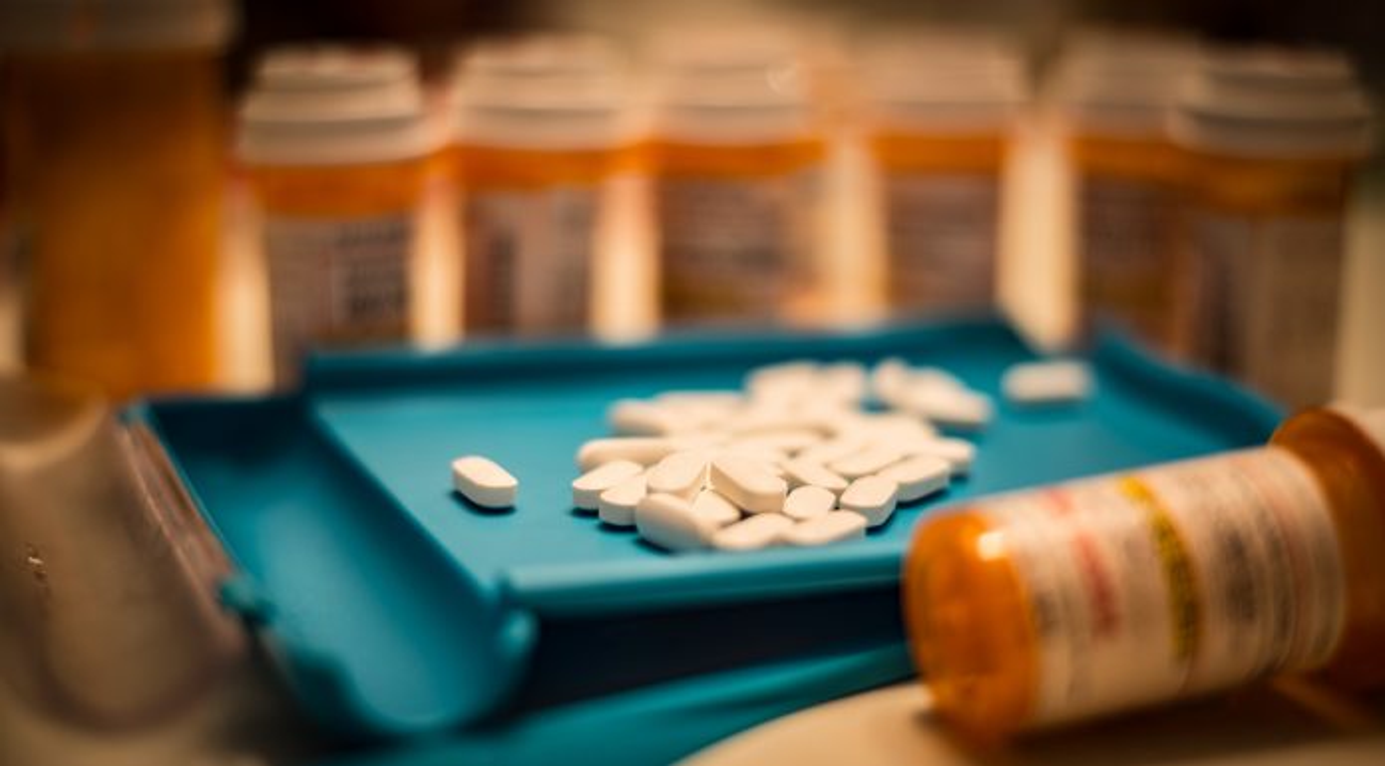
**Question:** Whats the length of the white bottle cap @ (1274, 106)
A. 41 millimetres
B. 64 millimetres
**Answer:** A

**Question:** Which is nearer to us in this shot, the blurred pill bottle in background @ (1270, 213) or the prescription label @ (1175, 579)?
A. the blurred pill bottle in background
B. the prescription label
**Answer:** B

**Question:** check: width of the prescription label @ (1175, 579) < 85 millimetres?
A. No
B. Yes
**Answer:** B

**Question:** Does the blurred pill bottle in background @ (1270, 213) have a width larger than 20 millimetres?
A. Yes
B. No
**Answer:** A

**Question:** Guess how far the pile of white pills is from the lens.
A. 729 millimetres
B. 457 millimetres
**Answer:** B

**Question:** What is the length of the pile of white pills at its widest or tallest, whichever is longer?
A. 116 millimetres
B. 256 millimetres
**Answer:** A

